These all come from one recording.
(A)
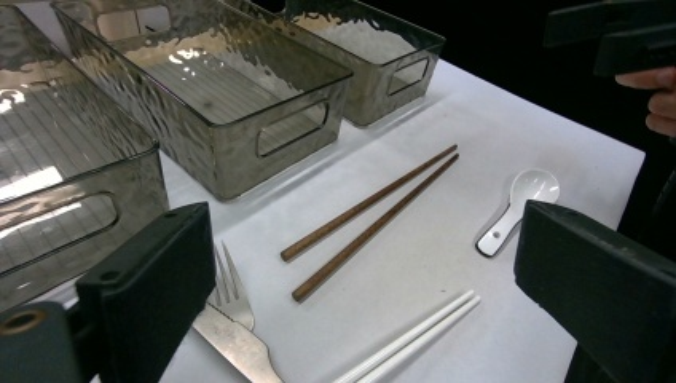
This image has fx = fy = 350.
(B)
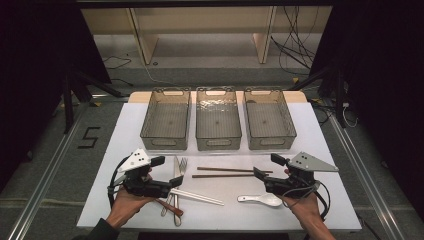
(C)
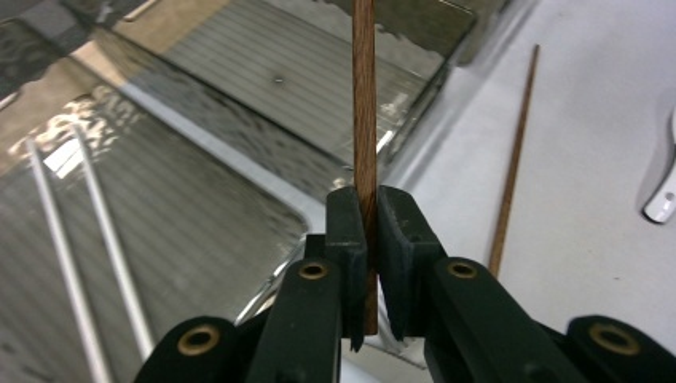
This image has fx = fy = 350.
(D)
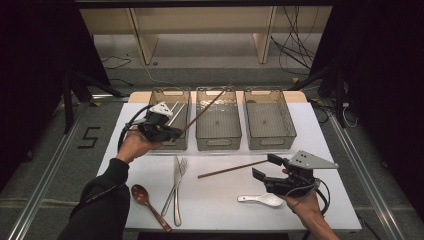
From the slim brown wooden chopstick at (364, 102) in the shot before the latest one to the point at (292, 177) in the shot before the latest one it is 164 mm.
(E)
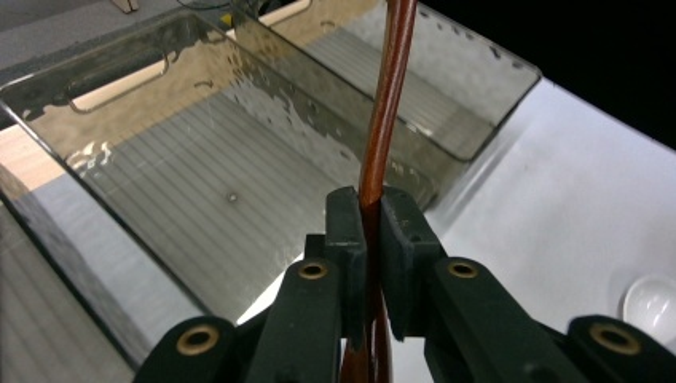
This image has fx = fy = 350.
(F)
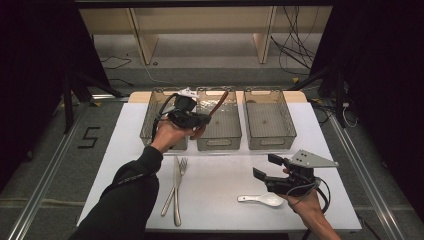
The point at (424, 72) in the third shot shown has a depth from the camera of 307 mm.
